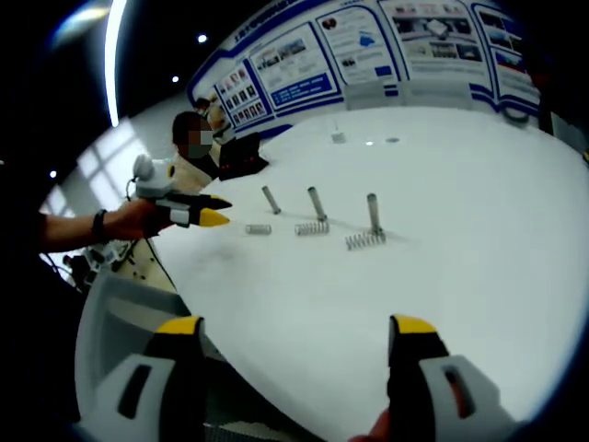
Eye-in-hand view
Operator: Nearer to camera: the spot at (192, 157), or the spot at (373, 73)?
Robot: The spot at (192, 157).
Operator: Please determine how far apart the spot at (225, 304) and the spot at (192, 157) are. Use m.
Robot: 0.898 m.
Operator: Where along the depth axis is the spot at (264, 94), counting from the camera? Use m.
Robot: 2.404 m.
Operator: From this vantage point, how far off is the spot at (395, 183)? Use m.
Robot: 0.306 m.
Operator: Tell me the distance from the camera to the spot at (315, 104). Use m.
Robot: 2.153 m.
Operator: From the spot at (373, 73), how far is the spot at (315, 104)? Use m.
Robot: 0.916 m.
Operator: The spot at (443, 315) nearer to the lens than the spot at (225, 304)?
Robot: Yes.
